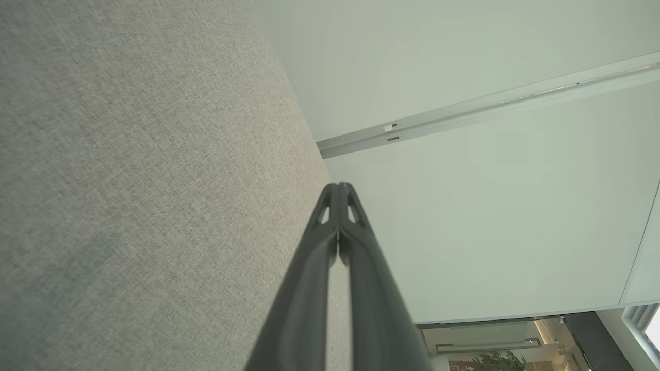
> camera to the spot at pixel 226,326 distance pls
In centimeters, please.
17.7
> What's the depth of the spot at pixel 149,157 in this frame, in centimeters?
14.9
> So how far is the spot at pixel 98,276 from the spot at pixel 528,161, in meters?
0.971
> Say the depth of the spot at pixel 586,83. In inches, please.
25.2
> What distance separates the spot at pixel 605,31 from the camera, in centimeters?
56.2
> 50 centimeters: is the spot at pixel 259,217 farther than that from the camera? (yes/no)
No
